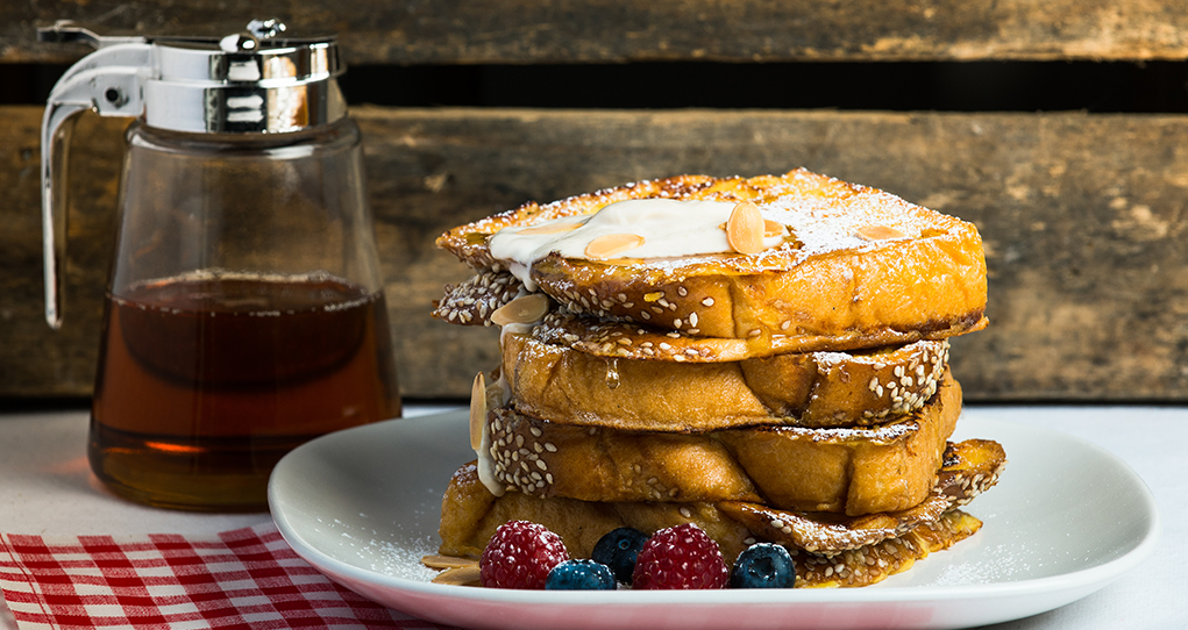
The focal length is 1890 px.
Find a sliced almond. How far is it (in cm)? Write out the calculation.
Position in the image: (477, 410)
Endpoints: (475, 450), (479, 371)
Span in pixels = √((479 - 475)² + (450 - 371)²) = 79 px
Physical span ≈ 2.1 cm
Distance = focal length × physical span / span in pixels = 1890 × 2.1 / 79 = 50.2 cm
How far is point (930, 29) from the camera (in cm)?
63.9
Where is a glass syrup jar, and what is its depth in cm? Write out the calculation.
Position in the image: (223, 263)
Endpoints: (210, 42), (237, 508)
Span in pixels = √((237 - 210)² + (508 - 42)²) = 467 px
Physical span ≈ 13.5 cm
Distance = focal length × physical span / span in pixels = 1890 × 13.5 / 467 = 54.6 cm
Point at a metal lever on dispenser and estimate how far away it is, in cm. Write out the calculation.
Position in the image: (63, 105)
Endpoints: (47, 321), (106, 38)
Span in pixels = √((106 - 47)² + (321 - 38)²) = 289 px
Physical span ≈ 8.4 cm
Distance = focal length × physical span / span in pixels = 1890 × 8.4 / 289 = 54.9 cm
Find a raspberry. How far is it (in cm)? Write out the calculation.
Position in the image: (681, 560)
Endpoints: (635, 563), (725, 560)
Span in pixels = √((725 - 635)² + (563 - 560)²) = 90 px
Physical span ≈ 2.1 cm
Distance = focal length × physical span / span in pixels = 1890 × 2.1 / 90 = 44.1 cm
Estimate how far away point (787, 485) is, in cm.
47.6
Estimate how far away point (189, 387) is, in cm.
54.1
